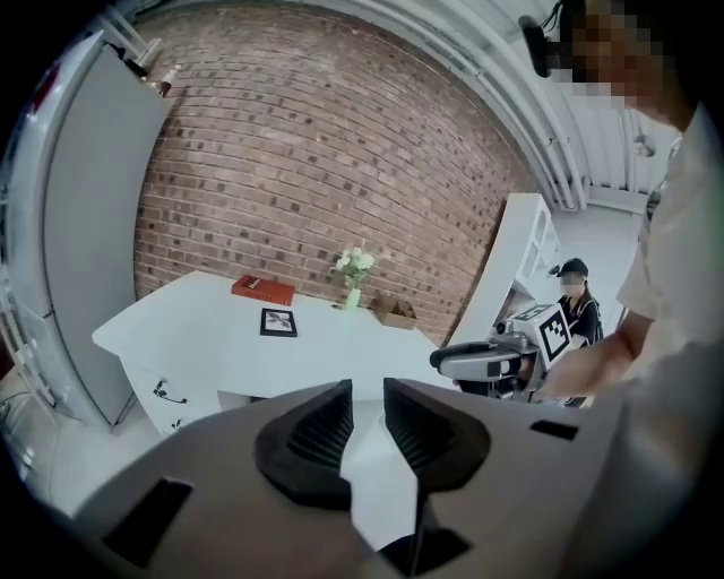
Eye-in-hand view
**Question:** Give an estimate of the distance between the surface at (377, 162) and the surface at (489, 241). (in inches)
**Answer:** 41.2

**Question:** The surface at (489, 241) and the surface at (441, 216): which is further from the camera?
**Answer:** surface at (489, 241)

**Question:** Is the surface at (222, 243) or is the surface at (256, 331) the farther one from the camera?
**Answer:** surface at (222, 243)

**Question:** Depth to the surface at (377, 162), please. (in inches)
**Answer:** 29.0

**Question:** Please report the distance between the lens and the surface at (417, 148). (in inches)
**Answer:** 30.0

